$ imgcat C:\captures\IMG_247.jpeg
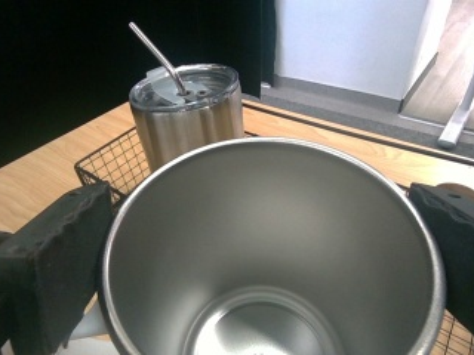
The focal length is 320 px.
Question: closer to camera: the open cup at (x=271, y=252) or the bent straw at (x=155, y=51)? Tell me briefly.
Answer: The open cup is in front.

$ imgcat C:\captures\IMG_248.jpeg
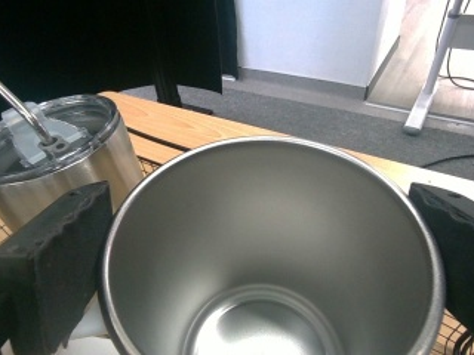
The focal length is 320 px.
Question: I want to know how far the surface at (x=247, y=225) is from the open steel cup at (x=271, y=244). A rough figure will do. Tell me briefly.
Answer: 1 centimeter or so.

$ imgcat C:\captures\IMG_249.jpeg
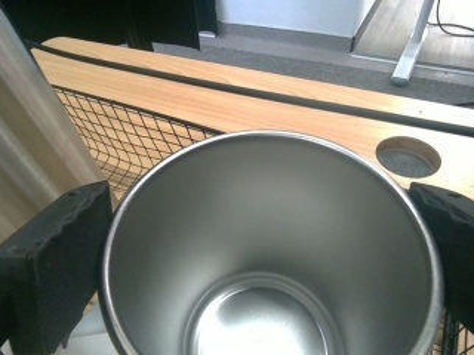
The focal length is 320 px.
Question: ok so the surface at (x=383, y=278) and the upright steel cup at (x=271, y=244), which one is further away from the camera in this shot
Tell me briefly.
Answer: My answer is the upright steel cup at (x=271, y=244).

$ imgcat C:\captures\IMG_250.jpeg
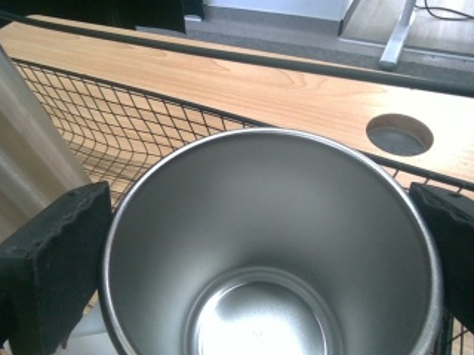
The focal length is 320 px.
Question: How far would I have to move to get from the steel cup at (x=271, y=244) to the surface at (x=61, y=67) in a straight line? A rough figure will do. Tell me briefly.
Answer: About 37 centimeters.

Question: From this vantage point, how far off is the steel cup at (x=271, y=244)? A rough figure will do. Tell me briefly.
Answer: Estimated at 12 centimeters.

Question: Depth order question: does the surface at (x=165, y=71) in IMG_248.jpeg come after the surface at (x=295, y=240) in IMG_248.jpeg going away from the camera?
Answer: yes

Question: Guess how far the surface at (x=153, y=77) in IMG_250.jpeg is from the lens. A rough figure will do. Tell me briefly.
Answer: That's 34 centimeters.

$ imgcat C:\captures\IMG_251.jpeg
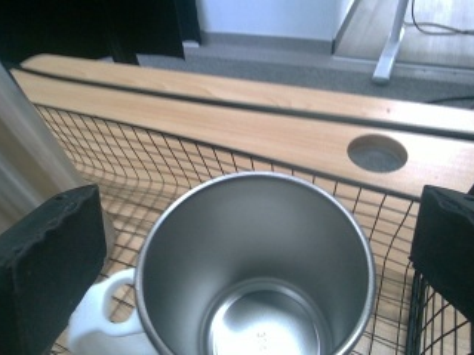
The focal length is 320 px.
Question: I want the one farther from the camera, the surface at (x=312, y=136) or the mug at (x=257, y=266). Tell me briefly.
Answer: It would be the surface at (x=312, y=136).

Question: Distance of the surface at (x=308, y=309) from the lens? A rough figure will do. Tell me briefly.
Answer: It's roughly 12 centimeters from the lens.

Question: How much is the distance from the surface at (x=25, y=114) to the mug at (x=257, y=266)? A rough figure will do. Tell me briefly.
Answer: Around 14 centimeters.

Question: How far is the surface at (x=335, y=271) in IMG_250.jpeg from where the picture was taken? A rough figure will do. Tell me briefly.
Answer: Estimated at 10 centimeters.

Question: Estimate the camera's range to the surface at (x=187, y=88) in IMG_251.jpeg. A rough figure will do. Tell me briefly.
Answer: 40 centimeters, roughly.

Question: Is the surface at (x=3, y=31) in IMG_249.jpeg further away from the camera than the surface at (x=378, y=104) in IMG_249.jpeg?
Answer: no

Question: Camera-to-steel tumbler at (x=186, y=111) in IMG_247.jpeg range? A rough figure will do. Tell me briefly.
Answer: Looks like 22 centimeters.

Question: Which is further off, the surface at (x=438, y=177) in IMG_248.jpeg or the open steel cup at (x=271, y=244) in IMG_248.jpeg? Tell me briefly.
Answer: Farther: the surface at (x=438, y=177) in IMG_248.jpeg

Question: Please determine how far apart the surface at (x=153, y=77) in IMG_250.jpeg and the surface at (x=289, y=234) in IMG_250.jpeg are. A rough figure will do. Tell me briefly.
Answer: Roughly 29 centimeters.

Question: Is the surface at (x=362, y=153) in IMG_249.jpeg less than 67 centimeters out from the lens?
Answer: yes

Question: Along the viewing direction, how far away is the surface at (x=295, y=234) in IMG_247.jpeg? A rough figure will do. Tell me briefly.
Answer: Looks like 11 centimeters.

